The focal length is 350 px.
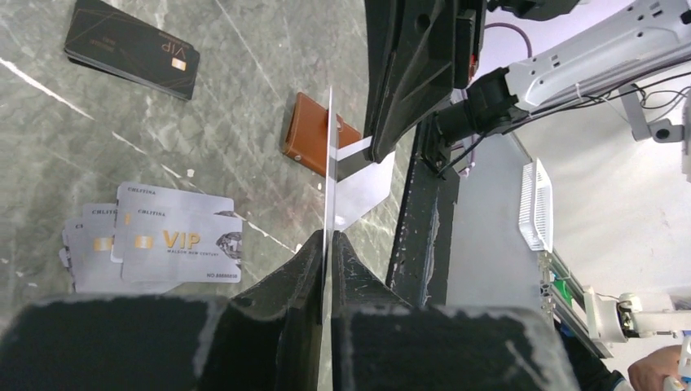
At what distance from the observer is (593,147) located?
3.709ft

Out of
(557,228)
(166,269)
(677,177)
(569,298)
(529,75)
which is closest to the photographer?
(166,269)

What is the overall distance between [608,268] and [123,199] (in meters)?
2.173

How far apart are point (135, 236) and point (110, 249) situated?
0.017 m

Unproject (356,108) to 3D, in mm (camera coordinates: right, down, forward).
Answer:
(16, -122, 483)

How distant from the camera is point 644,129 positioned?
79.6cm

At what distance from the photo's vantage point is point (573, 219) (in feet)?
4.829

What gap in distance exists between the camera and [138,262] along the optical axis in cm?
23.9

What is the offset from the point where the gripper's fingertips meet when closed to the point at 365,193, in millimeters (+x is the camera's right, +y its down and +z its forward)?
(19, -20, 73)

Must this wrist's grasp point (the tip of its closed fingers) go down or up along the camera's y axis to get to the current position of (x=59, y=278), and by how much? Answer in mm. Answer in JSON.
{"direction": "down", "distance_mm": 33}

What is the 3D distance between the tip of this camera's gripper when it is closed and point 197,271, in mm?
160

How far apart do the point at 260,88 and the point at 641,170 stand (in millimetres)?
1370

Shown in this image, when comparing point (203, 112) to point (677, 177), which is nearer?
point (203, 112)

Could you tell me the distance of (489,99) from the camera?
0.536 metres

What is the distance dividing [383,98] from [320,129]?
200 mm

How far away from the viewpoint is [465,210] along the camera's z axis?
0.632m

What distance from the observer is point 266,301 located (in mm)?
75

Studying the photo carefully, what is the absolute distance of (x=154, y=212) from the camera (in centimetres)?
25.4

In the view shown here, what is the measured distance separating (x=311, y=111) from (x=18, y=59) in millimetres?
243

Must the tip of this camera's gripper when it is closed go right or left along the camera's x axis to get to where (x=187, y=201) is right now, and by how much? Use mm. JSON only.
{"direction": "left", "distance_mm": 116}

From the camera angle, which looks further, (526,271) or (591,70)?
(526,271)

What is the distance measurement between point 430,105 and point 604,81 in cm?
74.8

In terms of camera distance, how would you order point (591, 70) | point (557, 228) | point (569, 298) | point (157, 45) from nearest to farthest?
1. point (157, 45)
2. point (591, 70)
3. point (569, 298)
4. point (557, 228)

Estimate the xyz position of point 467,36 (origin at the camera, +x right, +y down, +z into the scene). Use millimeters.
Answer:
(74, -97, 211)

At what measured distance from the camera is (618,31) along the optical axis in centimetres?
41.3

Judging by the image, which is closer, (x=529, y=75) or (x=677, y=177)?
(x=529, y=75)

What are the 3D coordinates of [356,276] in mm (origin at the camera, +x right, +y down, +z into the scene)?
(3, 21, 93)
